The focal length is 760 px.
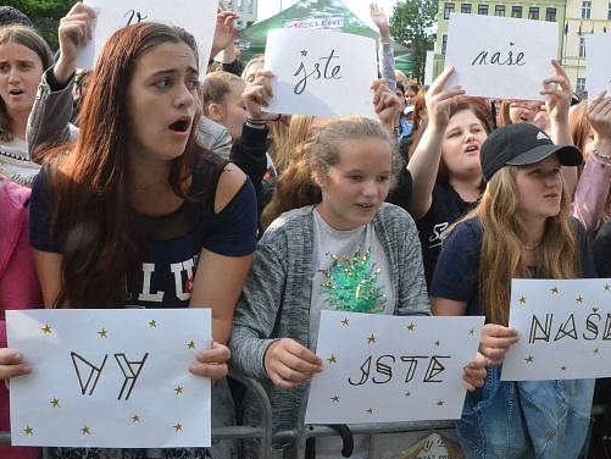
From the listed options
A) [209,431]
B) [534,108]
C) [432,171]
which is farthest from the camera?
[534,108]

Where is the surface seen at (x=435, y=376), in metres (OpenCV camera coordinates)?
(0.41, 0.46, 2.37)

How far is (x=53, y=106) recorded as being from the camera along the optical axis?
321 centimetres

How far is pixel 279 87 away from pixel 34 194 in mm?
1624

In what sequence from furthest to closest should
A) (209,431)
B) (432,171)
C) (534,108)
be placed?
(534,108) > (432,171) > (209,431)

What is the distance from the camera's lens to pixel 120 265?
2.24 metres

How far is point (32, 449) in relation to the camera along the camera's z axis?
2.36 metres

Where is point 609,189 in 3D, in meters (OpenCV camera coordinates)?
(1.50, -0.19, 3.63)

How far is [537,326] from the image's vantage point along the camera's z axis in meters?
2.47

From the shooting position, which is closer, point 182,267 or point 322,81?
point 182,267

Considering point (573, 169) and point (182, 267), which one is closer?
point (182, 267)

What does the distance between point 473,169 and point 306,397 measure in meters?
1.47

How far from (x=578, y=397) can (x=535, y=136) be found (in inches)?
38.5

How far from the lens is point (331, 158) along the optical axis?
8.65 ft

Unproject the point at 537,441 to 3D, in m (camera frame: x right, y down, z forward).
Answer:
(0.77, 0.71, 2.51)

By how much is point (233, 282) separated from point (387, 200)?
1.13 metres

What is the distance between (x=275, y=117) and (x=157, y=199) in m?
2.14

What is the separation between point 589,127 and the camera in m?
3.89

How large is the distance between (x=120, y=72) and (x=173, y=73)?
0.50 feet

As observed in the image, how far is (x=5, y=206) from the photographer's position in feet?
7.67

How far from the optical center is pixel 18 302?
2314mm

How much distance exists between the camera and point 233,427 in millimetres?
2289

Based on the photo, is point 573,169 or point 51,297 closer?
point 51,297
